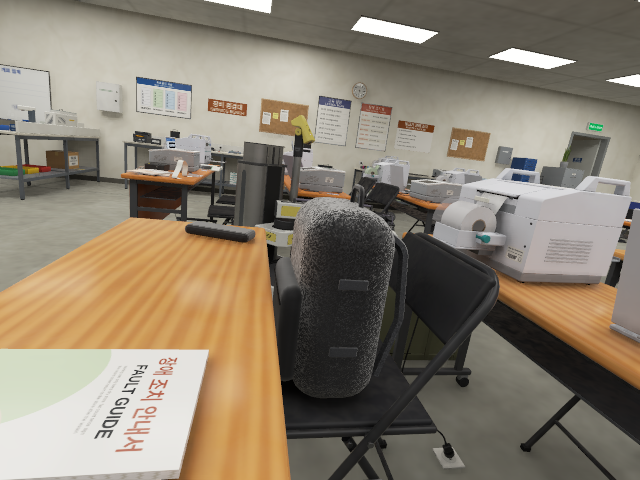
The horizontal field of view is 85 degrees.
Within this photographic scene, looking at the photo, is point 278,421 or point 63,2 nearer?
point 278,421

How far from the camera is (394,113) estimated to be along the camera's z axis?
703.2cm

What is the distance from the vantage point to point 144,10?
573.1 cm

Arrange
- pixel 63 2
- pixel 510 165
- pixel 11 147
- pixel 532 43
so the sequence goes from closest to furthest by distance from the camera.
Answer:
pixel 532 43, pixel 63 2, pixel 11 147, pixel 510 165

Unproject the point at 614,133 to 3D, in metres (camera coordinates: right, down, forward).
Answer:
(6.750, -2.441, 8.011)

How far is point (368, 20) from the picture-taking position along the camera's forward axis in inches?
194.43

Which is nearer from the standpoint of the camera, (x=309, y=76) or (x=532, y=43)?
(x=532, y=43)

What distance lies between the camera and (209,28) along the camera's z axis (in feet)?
20.010

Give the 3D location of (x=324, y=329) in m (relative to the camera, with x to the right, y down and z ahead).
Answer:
(0.009, 0.182, 0.711)

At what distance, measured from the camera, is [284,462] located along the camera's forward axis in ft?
1.070

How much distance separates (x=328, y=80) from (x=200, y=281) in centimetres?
672.8

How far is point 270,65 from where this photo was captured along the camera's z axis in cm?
641.6

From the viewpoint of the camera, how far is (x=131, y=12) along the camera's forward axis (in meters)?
5.846

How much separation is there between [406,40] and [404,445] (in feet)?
19.324

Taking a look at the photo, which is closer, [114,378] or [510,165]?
[114,378]

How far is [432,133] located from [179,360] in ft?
25.118

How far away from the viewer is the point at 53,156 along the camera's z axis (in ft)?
17.911

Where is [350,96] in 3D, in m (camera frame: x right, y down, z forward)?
(0.593, -2.792, 6.800)

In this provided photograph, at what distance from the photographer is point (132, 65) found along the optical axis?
6.044m

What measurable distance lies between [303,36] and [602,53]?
4.581m

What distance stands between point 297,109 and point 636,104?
25.024 ft

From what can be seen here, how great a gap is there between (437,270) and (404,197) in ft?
7.500

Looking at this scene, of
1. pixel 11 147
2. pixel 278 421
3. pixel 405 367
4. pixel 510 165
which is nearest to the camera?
pixel 278 421
